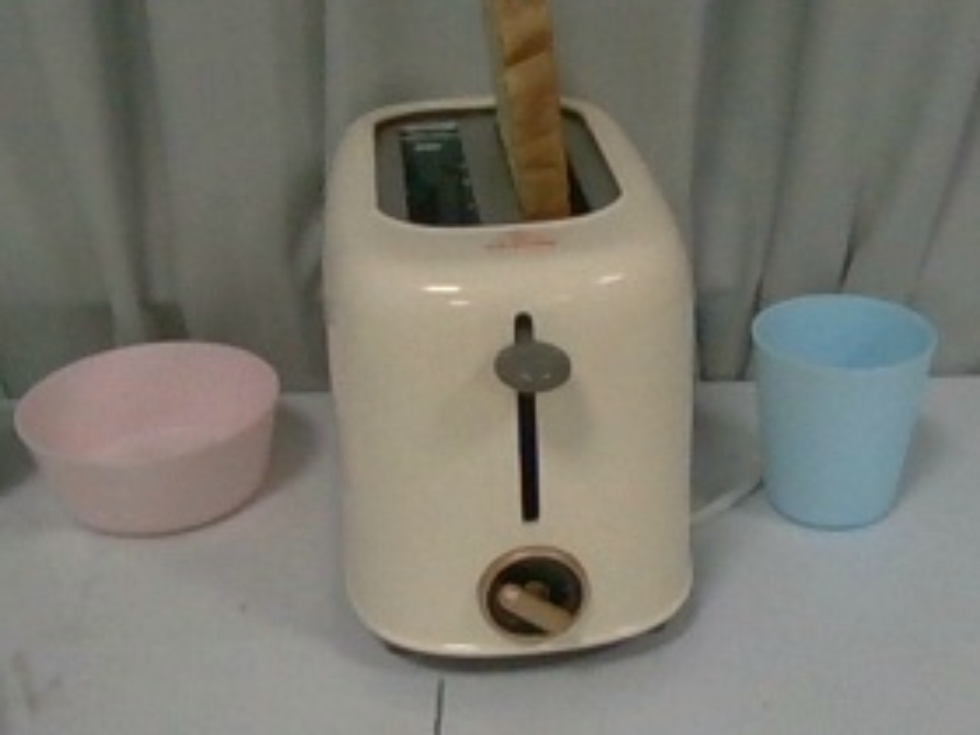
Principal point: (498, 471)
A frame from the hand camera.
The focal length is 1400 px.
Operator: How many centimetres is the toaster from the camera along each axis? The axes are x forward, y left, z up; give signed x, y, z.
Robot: (44.0, -0.3, 3.6)
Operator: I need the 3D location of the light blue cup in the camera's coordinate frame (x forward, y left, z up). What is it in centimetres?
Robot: (62.1, -15.3, 5.1)
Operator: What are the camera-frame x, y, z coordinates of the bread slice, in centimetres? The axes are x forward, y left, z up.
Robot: (49.8, -0.6, 16.3)
